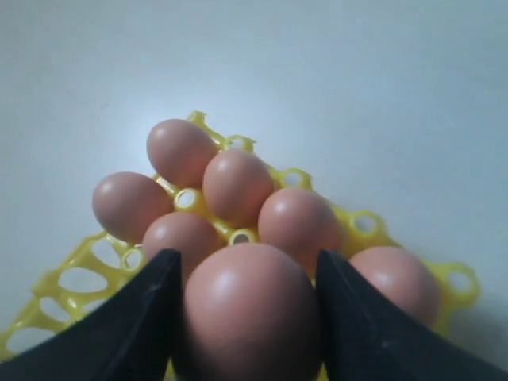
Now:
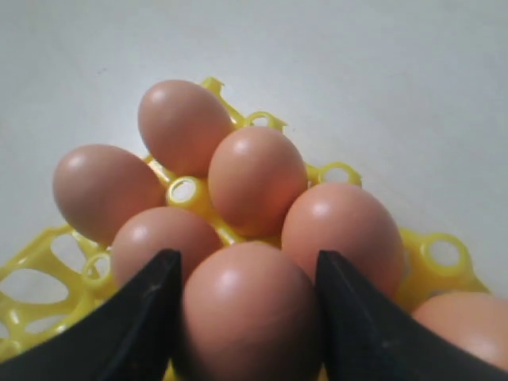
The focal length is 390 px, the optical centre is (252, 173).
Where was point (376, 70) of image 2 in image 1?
[324, 90]
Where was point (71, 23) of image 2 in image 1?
[74, 64]
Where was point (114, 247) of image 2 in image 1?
[144, 243]
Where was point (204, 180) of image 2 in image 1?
[200, 190]
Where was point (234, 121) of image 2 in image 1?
[217, 142]
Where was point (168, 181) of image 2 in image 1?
[173, 192]
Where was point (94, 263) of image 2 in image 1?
[126, 258]
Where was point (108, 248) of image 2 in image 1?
[136, 245]
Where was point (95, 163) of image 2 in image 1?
[122, 186]
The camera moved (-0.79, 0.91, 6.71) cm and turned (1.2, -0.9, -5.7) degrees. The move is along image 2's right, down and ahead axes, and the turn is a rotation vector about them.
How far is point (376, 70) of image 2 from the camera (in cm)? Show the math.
Same point in image 1: (324, 90)
Lens distortion: small
With the camera's turn undone = (324, 90) rotated by (-1.2, 0.9, 5.7) degrees = (338, 106)
Parallax in x = 338 − 376 = -38 px
Pixels from centre = 338 − 252 = 86 px
Depth = (focal length × move right − pixels from centre × move ahead) ÷ parallax = (390 × (-0.79) − 86 × 6.71) ÷ (-38) = (-308.1 − 577.06) ÷ (-38) = -885.16 ÷ (-38) = 23.3 cm
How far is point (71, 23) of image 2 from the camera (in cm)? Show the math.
Same point in image 1: (74, 64)
Lens distortion: small
With the camera's turn undone = (74, 64) rotated by (-1.2, 0.9, 5.7) degrees = (94, 57)
Parallax in y = 57 − 23 = 34 px
Pixels from centre = 57 − 173 = -116 px
Depth = (focal length × move down − pixels from centre × move ahead) ÷ parallax = (390 × 0.91 − (-116) × 6.71) ÷ 34 = (354.9 − (-778.36)) ÷ 34 = 1133.26 ÷ 34 = 33.3 cm
